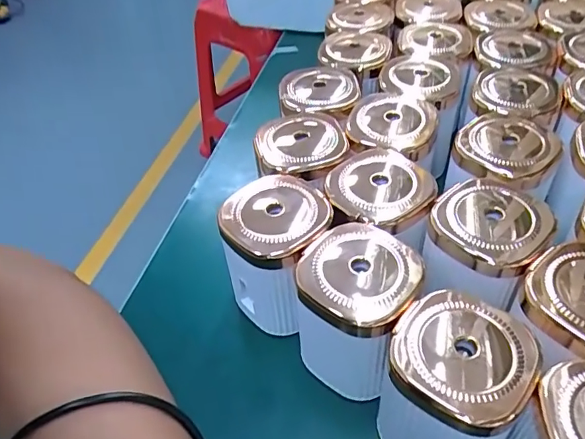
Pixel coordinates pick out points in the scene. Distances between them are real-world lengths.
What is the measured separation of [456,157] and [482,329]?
4.10 inches

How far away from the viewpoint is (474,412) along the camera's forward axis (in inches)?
7.36

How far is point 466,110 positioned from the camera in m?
0.338

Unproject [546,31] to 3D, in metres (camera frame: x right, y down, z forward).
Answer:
(0.201, -0.148, 0.397)

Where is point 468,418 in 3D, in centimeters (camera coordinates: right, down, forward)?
(6.6, 7.4, 18.7)

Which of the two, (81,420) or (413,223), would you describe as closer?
(81,420)

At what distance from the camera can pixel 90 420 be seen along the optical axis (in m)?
0.205

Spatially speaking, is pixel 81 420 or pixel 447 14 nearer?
pixel 81 420

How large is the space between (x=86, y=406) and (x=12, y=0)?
7.057 feet

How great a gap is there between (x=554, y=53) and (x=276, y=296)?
0.265 m

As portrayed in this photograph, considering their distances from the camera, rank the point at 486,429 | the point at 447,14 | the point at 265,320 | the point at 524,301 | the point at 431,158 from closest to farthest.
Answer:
the point at 486,429 < the point at 524,301 < the point at 265,320 < the point at 431,158 < the point at 447,14

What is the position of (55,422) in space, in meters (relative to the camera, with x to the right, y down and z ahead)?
(-0.099, 0.085, 0.210)

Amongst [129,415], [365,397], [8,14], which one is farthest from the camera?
[8,14]

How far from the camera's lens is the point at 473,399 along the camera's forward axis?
0.188m

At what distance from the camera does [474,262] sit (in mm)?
249

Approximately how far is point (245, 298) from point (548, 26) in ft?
1.056

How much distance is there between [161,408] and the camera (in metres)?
0.216

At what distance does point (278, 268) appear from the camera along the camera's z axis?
24.9cm

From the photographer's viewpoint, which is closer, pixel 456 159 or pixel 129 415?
pixel 129 415

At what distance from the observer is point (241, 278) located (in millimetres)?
274

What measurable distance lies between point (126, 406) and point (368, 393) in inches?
4.66

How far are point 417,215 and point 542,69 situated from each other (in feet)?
0.610

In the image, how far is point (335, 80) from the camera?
37.1cm
